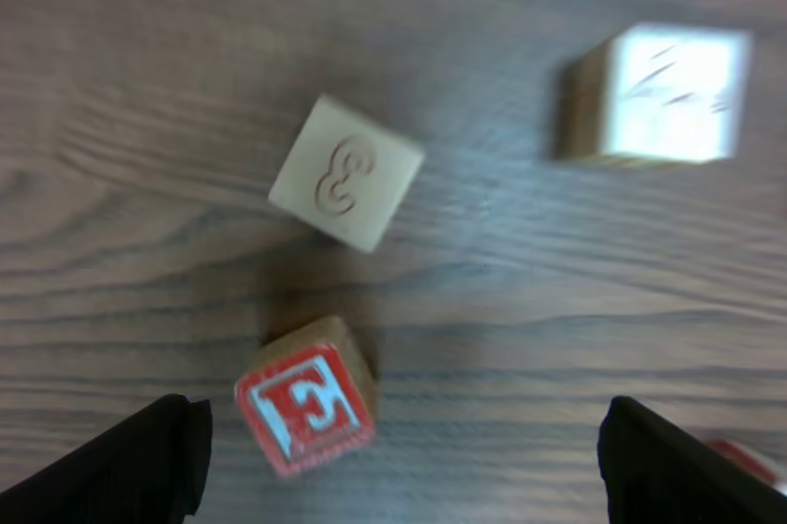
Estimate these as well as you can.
Prompt: For someone facing the camera, would it be right to tell them the white block at column 661, row 78 is on their left compared to the red block at column 306, row 389?
Response: Yes.

Prompt: Which direction, right or left as seen by the camera, moves the white block at column 661, row 78 horizontally farther from the white teal-sided wooden cube at column 350, row 167?
Response: Right.

